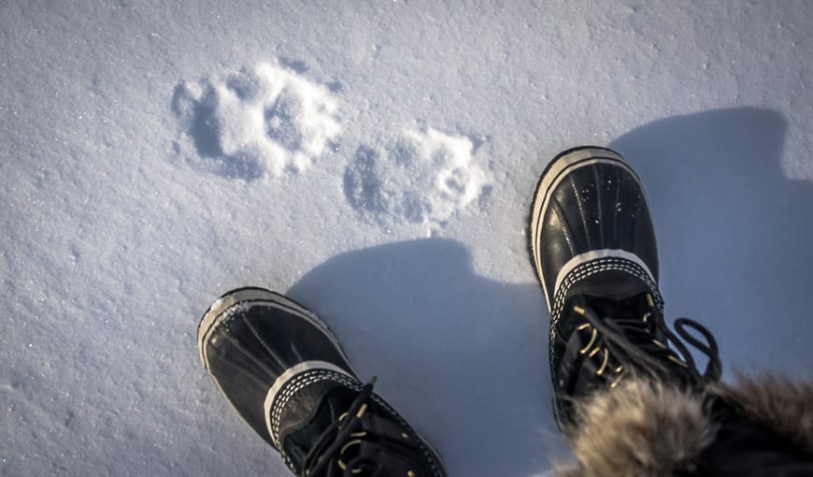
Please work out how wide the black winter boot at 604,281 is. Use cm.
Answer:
10.4 cm
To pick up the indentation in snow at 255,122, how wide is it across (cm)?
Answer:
10.6 cm
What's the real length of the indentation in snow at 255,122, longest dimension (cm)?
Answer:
14.9 cm
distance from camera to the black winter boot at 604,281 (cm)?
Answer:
62.1 cm
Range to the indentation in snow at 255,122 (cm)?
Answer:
66.1 cm
